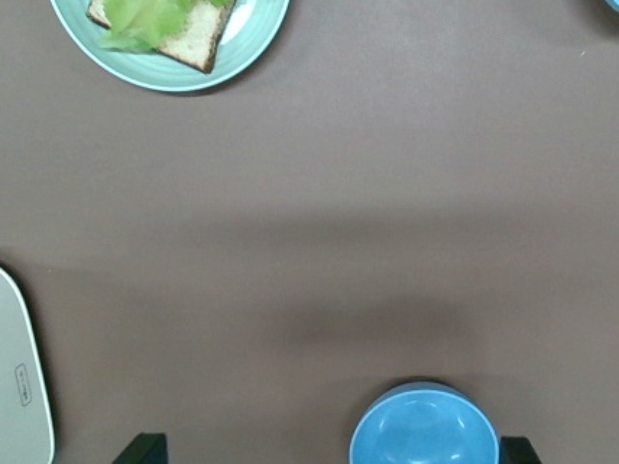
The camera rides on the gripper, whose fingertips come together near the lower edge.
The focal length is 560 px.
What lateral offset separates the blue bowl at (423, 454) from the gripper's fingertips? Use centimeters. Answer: right 6.0 centimeters
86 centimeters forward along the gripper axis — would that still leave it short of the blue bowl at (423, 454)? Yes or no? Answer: no
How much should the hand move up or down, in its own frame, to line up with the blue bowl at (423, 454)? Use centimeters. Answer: down 18.5 centimeters
